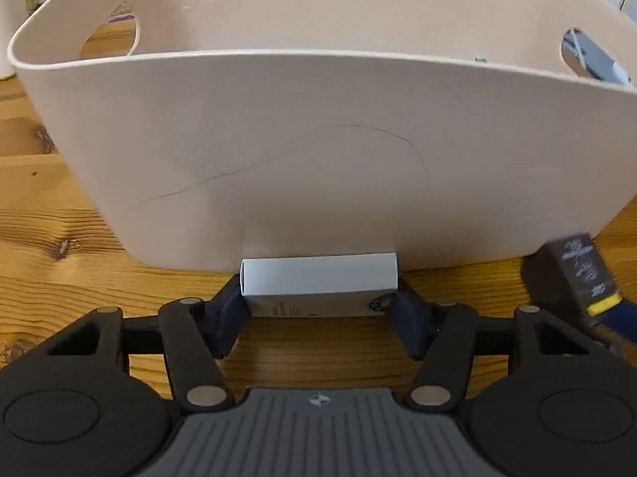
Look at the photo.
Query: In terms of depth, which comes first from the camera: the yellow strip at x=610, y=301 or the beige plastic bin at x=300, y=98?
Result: The beige plastic bin is nearer.
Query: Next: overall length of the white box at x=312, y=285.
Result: close to 56 millimetres
